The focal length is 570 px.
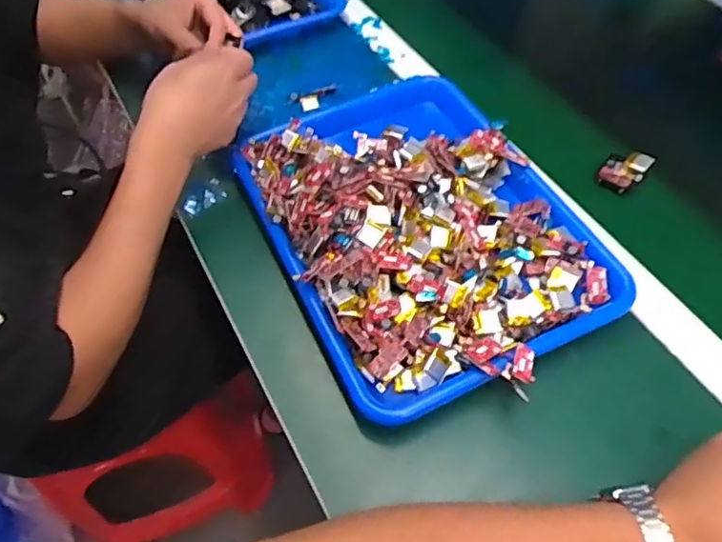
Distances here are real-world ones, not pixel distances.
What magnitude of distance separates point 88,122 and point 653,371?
4.349 feet

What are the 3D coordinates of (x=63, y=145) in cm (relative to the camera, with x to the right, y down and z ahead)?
(-62.5, -26.5, 119.9)

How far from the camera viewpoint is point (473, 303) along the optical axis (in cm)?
45.4

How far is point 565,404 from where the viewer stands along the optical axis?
1.472ft

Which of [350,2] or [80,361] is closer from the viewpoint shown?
[80,361]

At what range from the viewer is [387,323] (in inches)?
17.75

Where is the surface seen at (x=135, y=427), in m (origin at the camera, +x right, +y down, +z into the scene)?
(-0.268, 0.186, 0.681)

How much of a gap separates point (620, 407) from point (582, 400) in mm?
28

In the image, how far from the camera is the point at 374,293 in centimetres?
45.8

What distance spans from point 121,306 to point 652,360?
42.3 centimetres

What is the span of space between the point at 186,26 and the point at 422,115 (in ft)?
0.85

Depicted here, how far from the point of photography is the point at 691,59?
71.2 cm

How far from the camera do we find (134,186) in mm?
466

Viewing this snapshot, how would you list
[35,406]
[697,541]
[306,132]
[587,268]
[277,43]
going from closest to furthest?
[697,541], [35,406], [587,268], [306,132], [277,43]

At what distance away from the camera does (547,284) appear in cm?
47.9

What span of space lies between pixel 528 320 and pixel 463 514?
0.553 ft

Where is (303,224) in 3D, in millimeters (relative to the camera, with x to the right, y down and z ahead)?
(-49, -40, 491)

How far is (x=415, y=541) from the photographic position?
339 mm

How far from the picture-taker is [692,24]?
0.72 meters

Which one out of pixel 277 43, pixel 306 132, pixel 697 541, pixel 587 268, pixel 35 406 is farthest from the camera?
pixel 277 43

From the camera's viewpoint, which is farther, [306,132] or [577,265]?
[306,132]

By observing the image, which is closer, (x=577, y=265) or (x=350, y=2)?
(x=577, y=265)

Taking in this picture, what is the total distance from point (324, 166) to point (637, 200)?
0.990 feet
